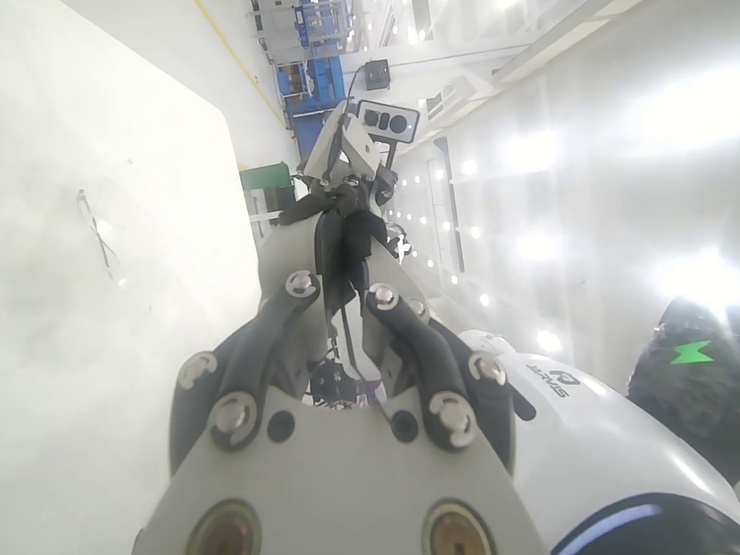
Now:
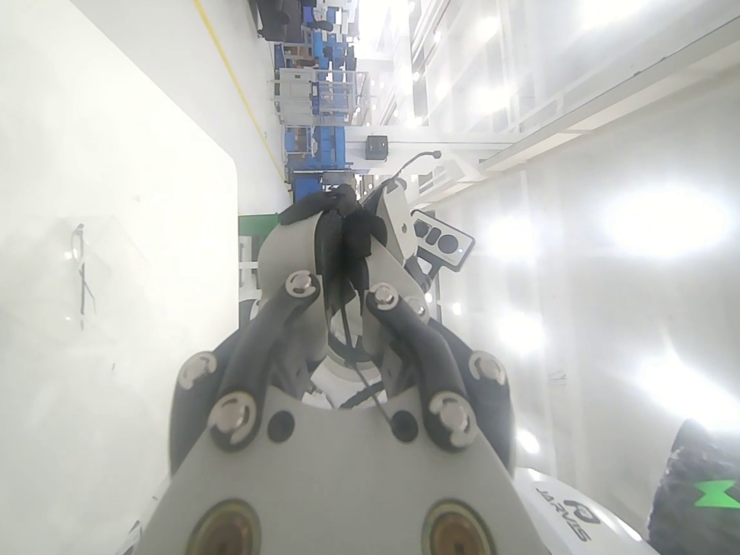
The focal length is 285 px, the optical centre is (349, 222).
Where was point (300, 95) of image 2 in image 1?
[284, 26]
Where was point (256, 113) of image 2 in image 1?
[242, 56]
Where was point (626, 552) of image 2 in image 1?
[599, 401]
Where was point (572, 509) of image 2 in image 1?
[556, 376]
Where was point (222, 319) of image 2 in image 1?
[242, 268]
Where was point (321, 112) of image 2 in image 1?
[311, 43]
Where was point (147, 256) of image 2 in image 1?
[155, 214]
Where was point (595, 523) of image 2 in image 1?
[575, 384]
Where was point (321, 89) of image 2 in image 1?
[306, 14]
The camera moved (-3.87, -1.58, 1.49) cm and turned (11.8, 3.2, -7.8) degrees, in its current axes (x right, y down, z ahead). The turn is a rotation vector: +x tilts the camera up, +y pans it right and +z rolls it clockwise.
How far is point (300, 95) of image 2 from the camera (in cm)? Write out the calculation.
Match in image 1: (284, 26)
Lens distortion: small
With the camera's turn undone = (284, 26) rotated by (-11.8, -3.2, 7.8) degrees = (296, 94)
Parallax in x = 296 - 300 = -4 px, too small to triangulate
Depth by eye ≈ 502.6 cm
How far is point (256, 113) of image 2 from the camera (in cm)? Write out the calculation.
Match in image 1: (242, 56)
Lens distortion: small
With the camera's turn undone = (242, 56) rotated by (-11.8, -3.2, 7.8) degrees = (253, 112)
Parallax in x = 253 - 256 = -3 px, too small to triangulate
Depth by eye ≈ 371.4 cm
